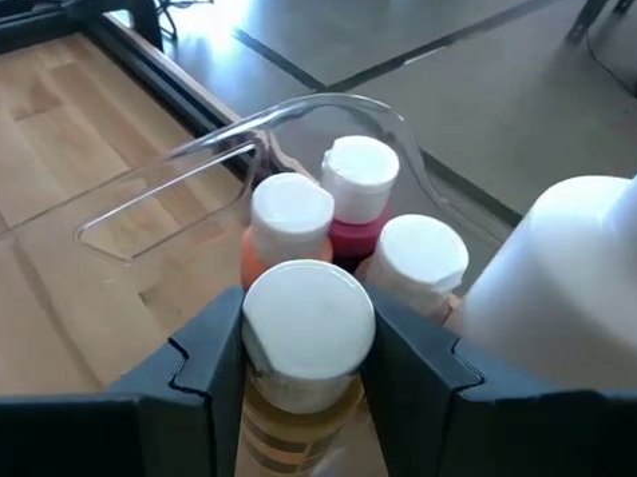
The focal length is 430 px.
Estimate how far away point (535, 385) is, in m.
0.060
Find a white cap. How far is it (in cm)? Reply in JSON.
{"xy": [360, 161], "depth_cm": 15.3}
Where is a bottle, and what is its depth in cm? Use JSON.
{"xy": [292, 207], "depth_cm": 13.9}
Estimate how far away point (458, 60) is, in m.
1.992
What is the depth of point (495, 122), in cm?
171.5
